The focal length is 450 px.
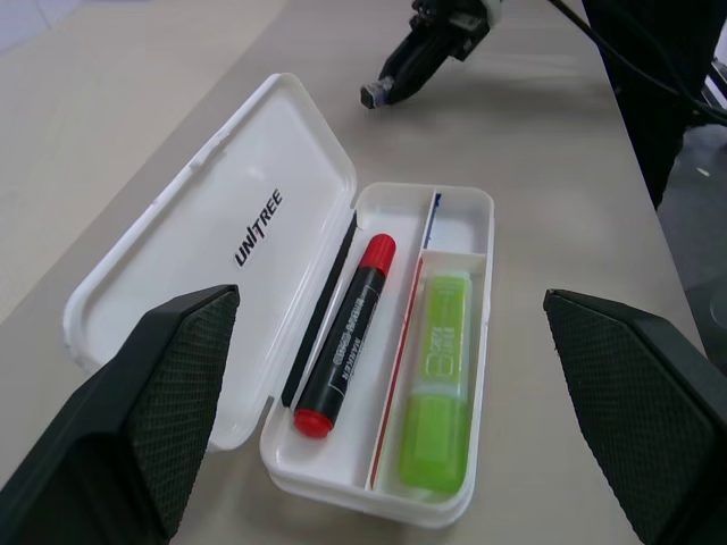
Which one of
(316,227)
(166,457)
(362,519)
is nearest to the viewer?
(166,457)

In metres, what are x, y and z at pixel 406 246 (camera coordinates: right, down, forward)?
(0.027, -0.017, 0.281)

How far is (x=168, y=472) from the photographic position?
67mm

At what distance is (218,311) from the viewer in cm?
8.9

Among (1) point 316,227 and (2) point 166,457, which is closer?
(2) point 166,457

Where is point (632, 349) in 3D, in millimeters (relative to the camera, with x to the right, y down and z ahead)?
(43, 12, 71)

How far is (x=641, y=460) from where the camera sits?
0.225ft

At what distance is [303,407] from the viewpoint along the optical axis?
0.676ft

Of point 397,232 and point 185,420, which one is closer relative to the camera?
point 185,420

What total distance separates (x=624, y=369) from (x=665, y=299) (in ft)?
0.668

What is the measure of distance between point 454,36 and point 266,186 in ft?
0.760

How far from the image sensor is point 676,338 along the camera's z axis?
0.226 feet

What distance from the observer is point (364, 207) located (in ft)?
1.001

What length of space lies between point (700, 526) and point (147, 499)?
0.251 feet

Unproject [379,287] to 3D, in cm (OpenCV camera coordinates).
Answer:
(0.9, 0.8, 25.5)

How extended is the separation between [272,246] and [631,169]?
26.4cm

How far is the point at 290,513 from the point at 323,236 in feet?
0.480

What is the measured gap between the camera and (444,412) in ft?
0.648

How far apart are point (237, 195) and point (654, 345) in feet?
0.565

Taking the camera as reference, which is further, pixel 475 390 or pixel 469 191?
pixel 469 191

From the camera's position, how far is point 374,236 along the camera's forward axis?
0.280m

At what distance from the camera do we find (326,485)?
0.181m

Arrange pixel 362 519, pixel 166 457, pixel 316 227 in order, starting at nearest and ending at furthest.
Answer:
pixel 166 457 < pixel 362 519 < pixel 316 227
